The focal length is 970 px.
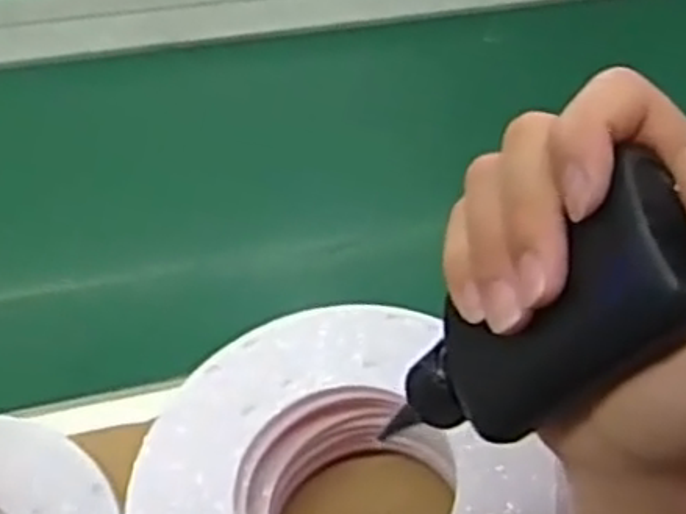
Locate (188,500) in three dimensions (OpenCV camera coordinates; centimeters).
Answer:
(-6.8, 11.3, 47.0)

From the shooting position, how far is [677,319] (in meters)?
0.238

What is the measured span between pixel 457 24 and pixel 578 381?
1.882ft

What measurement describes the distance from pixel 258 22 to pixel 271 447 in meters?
0.419

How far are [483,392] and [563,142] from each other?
0.267 ft

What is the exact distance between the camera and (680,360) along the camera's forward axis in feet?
0.797

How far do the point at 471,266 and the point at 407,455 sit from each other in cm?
29.2

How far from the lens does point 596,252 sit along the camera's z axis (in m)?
0.250

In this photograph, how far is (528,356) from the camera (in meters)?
0.271

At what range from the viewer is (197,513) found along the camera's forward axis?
1.531ft

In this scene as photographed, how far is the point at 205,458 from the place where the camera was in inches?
18.98

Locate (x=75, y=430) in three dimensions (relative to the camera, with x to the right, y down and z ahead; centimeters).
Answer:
(-14.5, 9.8, 58.9)

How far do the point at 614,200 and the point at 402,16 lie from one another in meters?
0.579

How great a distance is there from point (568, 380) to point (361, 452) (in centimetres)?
30.6

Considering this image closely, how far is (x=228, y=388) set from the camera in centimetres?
50.6

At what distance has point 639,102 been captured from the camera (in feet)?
0.827

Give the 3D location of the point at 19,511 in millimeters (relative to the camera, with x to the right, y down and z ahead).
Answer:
(-166, 136, 561)

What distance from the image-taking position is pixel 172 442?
48.8 centimetres
